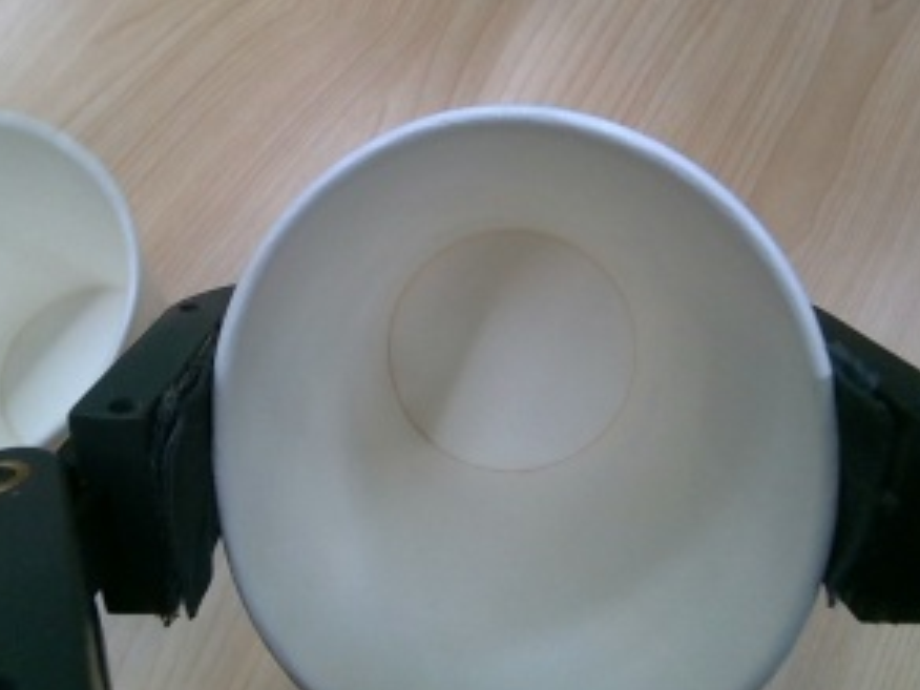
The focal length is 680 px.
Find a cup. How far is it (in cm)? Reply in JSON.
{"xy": [524, 392], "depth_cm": 13.1}
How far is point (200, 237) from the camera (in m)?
0.210
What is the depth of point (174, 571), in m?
0.074
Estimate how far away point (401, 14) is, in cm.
23.8
